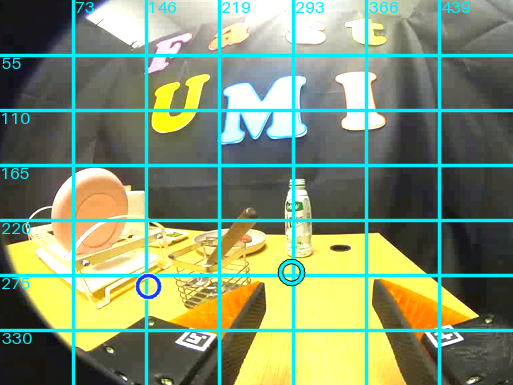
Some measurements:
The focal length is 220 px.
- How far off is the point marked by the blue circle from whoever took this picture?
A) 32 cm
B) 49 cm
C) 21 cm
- A
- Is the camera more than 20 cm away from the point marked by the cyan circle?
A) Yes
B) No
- A
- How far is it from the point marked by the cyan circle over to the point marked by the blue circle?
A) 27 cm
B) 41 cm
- A
